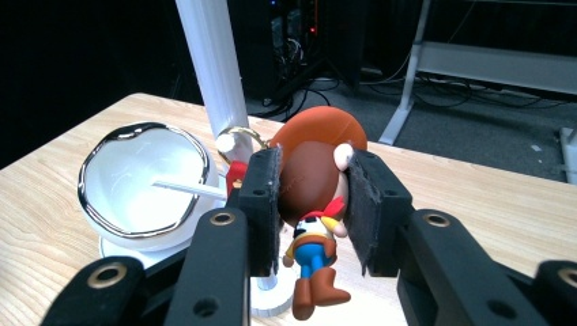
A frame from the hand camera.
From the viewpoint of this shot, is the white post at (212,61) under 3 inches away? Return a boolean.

false

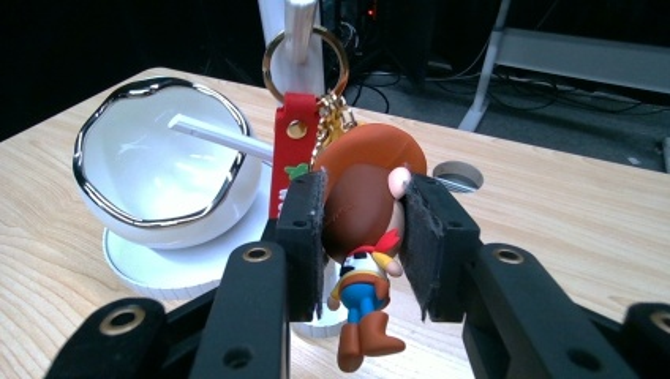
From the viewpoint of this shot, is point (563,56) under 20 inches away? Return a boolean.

false

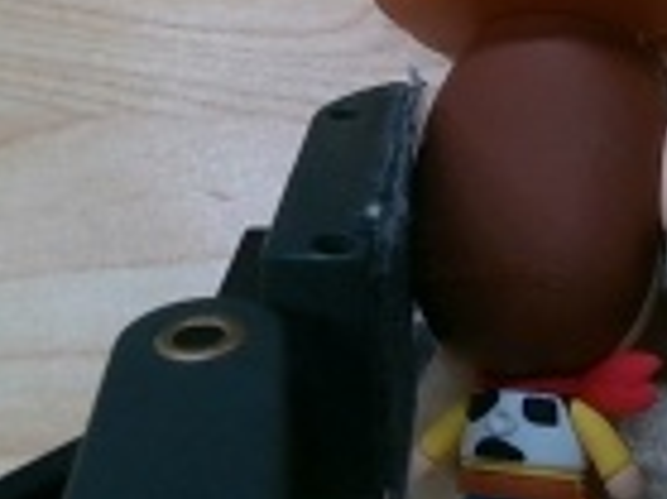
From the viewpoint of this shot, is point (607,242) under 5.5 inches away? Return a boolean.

true

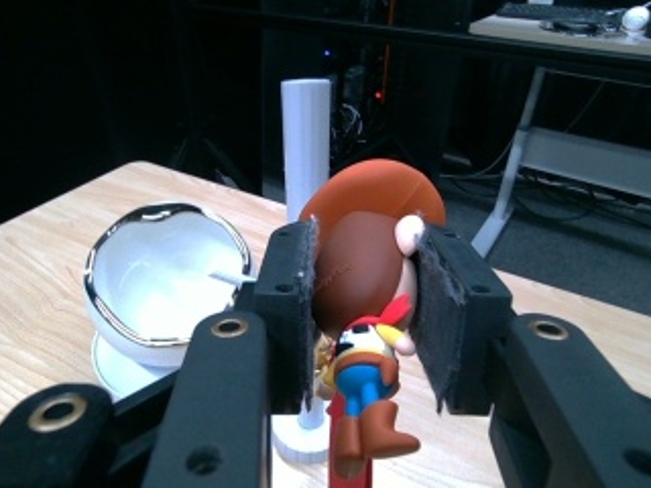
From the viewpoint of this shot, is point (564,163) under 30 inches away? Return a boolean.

false

